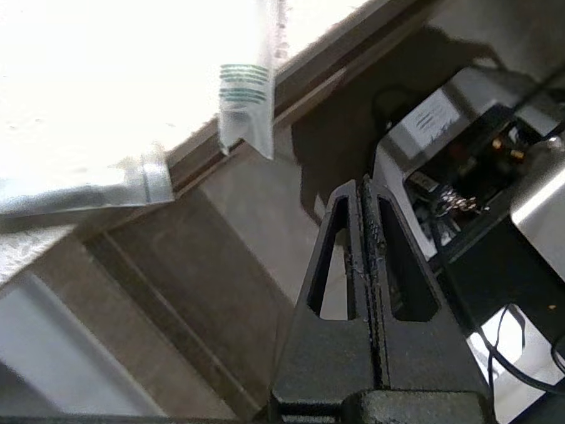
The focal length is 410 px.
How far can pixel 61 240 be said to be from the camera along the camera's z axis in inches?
8.95

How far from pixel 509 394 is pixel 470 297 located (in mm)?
63

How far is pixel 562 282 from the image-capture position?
0.700 ft

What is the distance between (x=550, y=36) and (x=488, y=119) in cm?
29.3

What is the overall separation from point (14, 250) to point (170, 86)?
0.119 meters

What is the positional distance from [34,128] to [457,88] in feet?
2.407

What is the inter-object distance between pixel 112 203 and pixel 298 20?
12.8cm

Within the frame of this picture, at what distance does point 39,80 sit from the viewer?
21.2cm

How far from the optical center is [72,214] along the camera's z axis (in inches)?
8.69

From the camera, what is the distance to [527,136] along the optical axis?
2.588 ft

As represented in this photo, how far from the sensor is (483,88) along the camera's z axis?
742mm

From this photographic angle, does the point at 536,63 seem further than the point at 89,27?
Yes

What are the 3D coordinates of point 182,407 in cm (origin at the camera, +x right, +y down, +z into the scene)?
(-11.8, 23.5, 50.0)

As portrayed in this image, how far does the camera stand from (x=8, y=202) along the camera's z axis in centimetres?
21.1

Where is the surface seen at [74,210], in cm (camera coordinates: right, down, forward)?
(-10.5, -0.1, 21.9)

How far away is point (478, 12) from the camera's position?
0.838 metres

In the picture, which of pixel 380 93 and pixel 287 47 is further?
pixel 380 93

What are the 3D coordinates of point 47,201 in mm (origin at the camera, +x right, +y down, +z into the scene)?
(-113, -5, 209)

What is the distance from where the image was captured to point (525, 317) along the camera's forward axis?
0.220 meters

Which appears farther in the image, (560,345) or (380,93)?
(380,93)

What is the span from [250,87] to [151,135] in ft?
0.182
